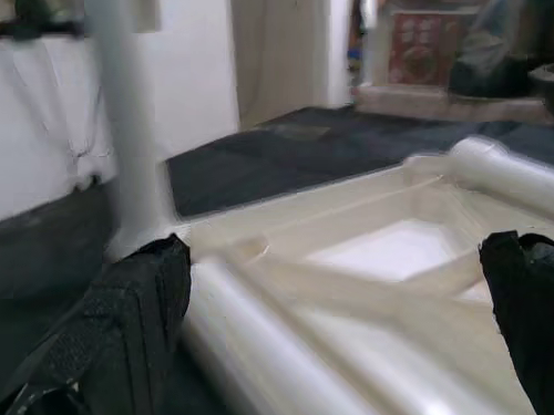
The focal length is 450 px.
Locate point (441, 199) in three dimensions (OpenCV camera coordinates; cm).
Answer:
(16.5, -0.8, 44.4)

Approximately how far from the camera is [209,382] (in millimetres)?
273

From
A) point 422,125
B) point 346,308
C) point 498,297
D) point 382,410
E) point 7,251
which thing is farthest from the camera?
point 422,125

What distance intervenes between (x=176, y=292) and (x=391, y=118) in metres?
0.84

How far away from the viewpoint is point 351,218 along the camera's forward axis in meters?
0.42

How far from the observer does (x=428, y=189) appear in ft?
1.49

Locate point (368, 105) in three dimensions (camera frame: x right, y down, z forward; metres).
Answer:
(0.257, -0.286, 1.254)

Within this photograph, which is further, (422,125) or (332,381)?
(422,125)

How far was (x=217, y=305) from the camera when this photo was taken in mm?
295

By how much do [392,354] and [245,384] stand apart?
0.312ft

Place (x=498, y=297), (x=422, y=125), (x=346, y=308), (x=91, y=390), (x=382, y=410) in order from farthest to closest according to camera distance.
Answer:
(x=422, y=125)
(x=346, y=308)
(x=382, y=410)
(x=498, y=297)
(x=91, y=390)

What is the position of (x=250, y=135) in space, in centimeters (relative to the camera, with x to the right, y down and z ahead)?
(-4.6, -12.9, 80.9)

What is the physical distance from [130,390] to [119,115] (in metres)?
0.27

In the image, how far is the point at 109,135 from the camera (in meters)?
0.33

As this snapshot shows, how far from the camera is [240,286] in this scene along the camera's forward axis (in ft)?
1.06

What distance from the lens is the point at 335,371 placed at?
9.65 inches

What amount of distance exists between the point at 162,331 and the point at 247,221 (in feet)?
1.04

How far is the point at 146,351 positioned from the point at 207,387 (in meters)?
0.21

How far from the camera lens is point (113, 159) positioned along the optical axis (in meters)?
0.33

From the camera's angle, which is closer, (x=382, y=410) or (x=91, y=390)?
(x=91, y=390)

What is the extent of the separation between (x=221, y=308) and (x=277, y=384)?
0.08 meters

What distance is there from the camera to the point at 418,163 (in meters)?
0.53

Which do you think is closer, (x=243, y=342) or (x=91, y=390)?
(x=91, y=390)
